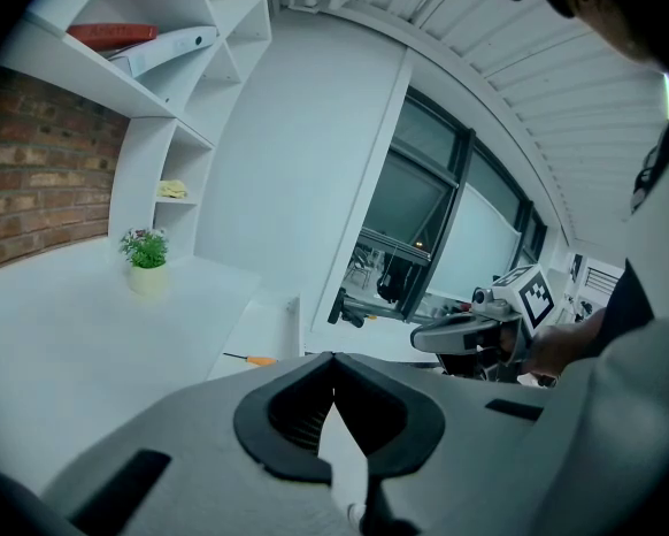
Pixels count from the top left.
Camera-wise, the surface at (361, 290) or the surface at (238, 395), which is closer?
surface at (238, 395)

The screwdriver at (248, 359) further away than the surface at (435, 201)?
Nope.

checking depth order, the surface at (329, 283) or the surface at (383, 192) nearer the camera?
surface at (329, 283)

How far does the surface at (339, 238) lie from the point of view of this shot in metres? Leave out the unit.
1.10

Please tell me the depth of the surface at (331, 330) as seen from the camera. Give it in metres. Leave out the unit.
1.30

